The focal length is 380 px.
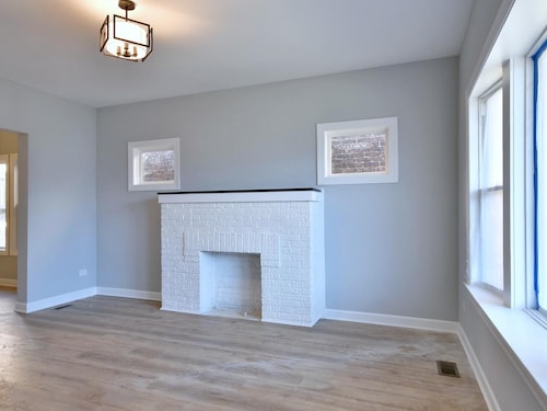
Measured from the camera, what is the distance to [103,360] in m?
3.08

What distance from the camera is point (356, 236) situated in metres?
4.26

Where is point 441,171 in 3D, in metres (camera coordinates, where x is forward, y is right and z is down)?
(3.97, 1.71, -0.35)

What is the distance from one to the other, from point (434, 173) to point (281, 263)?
1.85 meters

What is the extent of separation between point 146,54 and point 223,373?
2545 mm

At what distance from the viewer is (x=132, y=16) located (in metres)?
2.96

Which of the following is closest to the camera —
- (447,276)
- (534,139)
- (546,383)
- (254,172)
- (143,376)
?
(546,383)

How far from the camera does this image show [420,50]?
149 inches

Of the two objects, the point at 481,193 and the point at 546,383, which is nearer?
the point at 546,383

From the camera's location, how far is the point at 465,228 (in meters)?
3.48

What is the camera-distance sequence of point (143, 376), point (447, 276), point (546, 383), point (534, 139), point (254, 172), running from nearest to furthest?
point (546, 383) < point (534, 139) < point (143, 376) < point (447, 276) < point (254, 172)

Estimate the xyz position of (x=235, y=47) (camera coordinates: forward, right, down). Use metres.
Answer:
(3.61, -0.37, -1.51)

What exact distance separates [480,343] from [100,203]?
500cm

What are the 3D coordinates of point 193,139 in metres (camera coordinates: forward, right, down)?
(5.00, -1.08, -0.88)

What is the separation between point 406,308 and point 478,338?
1.25 meters

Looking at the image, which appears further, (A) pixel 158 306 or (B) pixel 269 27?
(A) pixel 158 306

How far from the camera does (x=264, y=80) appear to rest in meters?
4.54

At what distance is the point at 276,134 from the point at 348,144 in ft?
2.83

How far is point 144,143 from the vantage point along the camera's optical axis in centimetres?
525

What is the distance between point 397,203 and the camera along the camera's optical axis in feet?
13.5

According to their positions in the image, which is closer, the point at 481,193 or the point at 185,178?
the point at 481,193

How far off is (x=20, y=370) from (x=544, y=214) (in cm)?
374

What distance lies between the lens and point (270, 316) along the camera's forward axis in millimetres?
4182
